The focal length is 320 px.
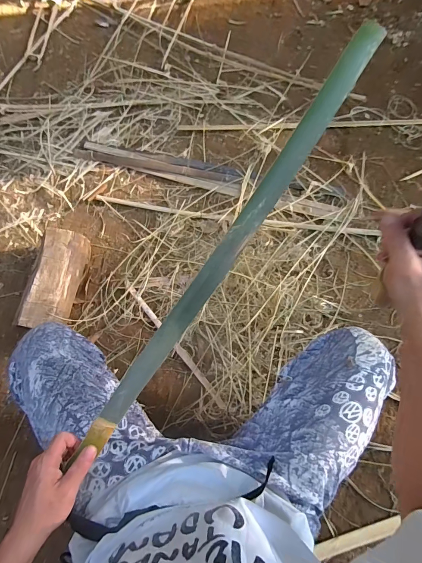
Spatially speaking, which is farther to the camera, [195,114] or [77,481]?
[195,114]

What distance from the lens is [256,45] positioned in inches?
51.30

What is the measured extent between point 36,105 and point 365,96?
1.154 m

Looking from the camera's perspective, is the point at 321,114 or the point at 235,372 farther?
the point at 235,372

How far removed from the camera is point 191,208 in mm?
1034

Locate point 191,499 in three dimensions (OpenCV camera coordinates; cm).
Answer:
(-2.9, 32.2, 44.2)

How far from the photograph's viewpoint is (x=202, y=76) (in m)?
1.236

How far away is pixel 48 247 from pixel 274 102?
2.986 ft

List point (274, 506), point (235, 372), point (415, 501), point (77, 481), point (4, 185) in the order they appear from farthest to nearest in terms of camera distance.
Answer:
point (4, 185)
point (235, 372)
point (274, 506)
point (77, 481)
point (415, 501)

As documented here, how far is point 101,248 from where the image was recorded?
0.981 metres

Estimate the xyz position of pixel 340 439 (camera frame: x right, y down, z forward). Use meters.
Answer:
(0.206, 0.255, 0.504)

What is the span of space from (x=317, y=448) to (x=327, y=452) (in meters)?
0.017

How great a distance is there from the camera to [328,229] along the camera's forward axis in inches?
38.88

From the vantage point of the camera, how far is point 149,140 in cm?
113.5

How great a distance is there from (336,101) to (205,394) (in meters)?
0.664

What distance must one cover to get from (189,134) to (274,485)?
3.498ft

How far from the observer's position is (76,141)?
1.105 metres

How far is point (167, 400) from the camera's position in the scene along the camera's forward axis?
81.4 centimetres

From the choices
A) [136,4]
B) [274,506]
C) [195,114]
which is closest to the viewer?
[274,506]

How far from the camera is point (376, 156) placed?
1.139m

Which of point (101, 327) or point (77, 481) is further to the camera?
point (101, 327)

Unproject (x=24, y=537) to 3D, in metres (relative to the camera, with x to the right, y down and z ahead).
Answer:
(-0.223, 0.305, 0.341)

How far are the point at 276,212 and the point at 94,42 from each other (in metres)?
0.997
